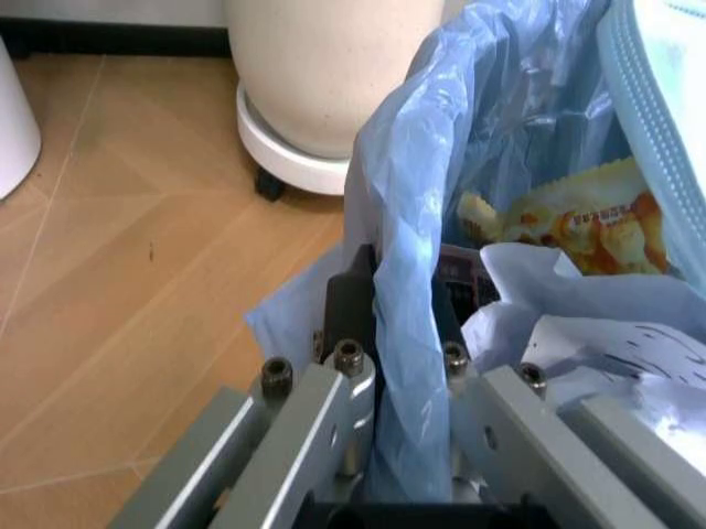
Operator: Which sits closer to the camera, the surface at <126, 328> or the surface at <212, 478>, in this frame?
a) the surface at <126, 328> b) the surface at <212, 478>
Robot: b
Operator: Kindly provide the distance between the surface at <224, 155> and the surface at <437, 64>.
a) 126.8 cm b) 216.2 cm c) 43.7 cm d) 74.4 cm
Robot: d
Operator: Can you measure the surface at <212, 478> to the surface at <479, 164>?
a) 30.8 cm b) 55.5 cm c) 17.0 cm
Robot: c
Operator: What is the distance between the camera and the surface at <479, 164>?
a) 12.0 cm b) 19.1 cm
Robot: b
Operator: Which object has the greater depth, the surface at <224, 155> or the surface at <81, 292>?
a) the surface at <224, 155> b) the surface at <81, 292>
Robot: a
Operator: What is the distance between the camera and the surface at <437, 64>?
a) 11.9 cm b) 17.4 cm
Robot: a
